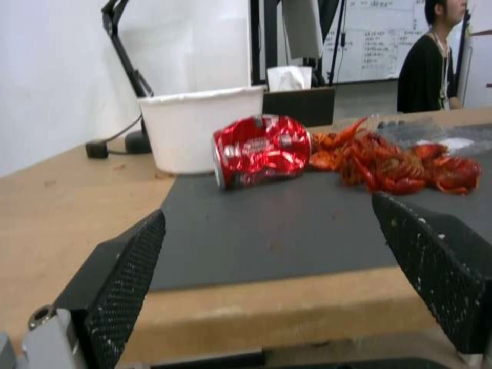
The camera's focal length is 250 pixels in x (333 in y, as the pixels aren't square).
What is the longest dimension of the crushed red can at column 258, row 149, in centimetres? A rough figure will do.
13 cm.

